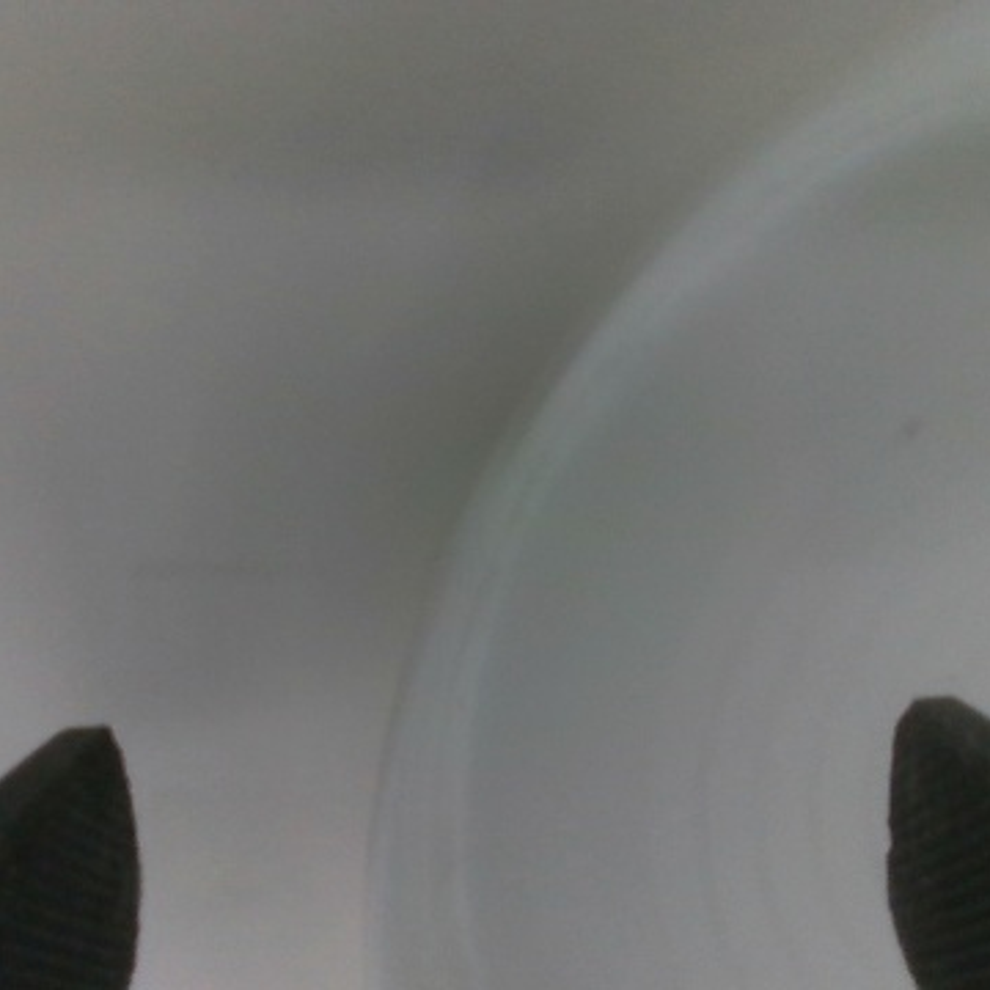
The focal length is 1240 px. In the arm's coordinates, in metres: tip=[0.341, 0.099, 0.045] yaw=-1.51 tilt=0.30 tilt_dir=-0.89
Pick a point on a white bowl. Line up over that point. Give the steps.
White bowl: at (892, 551)
Where the gripper would land: (461, 729)
Offset right in the picture ≈ 0.053 m
Offset up in the picture ≈ 0.017 m
Picture right, in the arm's axes = (cos(yaw), sin(yaw)) = (cos(-1.51), sin(-1.51)) = (0.061, -0.998)
Picture up, in the arm's axes = (-sin(yaw), cos(yaw)) = (0.998, 0.061)
Move = offset right · picture right + offset up · picture up = 0.053 · (0.061, -0.998) + 0.017 · (0.998, 0.061) = (0.020, -0.052) m
Goal = tip + move = (0.341, 0.099) + (0.020, -0.052) = (0.361, 0.047) m
Length of the move = √(0.020² + (-0.052)²) = 0.056 m
Lined up before moving (within 0.02 m)? 0.056 ≥ 0.02, so no
